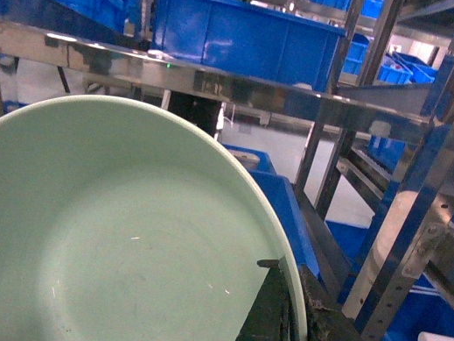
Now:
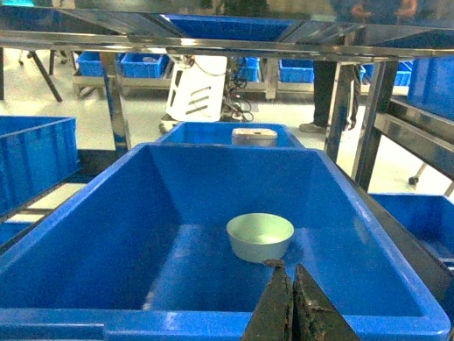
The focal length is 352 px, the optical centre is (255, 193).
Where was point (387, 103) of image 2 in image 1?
[348, 150]
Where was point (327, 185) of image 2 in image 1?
[284, 202]
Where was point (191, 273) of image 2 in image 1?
hidden
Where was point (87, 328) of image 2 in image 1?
hidden
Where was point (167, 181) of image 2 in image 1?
hidden
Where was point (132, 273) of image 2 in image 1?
hidden
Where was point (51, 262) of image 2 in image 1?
hidden
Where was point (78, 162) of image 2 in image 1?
hidden
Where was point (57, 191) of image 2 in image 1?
hidden
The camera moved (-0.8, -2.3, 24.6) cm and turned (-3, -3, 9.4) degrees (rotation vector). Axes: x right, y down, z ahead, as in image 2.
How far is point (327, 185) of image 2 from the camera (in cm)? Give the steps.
In image 1: (284, 202)
Lens distortion: small
With the camera's turn undone = (284, 202) rotated by (3, 3, -9.4) degrees = (302, 177)
Shift in x = 302 − 327 = -25 px
Pixels from centre = 302 − 255 = 47 px
Depth = (focal length × move right − pixels from centre × move ahead) ÷ shift = (352 × (-0.8) − 47 × 24.6) ÷ (-25) = (-281.6 − 1156.2) ÷ (-25) = -1437.8 ÷ (-25) = 57.5 cm
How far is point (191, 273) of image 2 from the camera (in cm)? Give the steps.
In image 1: hidden, so can't triangulate
Depth by eye ≈ 57.0 cm
